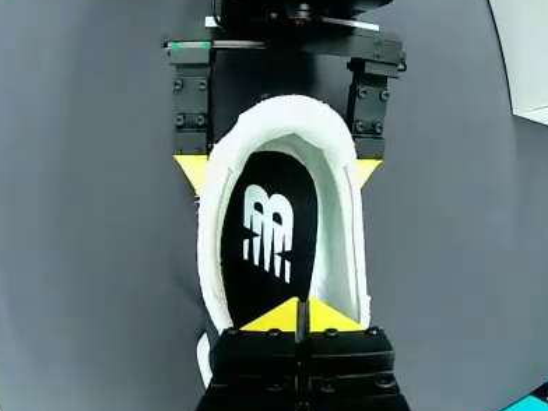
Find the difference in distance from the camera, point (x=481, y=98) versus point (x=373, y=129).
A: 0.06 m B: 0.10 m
A
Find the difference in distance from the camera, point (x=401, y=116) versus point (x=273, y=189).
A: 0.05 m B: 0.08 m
A
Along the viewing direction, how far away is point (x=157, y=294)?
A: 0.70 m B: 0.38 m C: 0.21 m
C
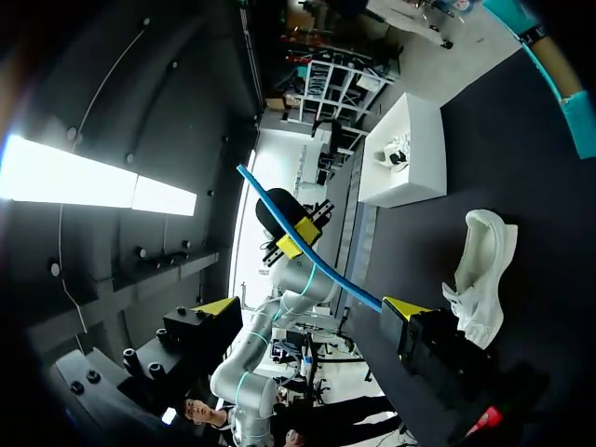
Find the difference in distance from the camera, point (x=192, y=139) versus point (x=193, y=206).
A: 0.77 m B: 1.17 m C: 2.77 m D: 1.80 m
A
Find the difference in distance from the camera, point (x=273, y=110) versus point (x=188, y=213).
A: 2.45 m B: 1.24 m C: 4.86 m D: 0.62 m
A
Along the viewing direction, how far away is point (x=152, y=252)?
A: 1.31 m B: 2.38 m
B
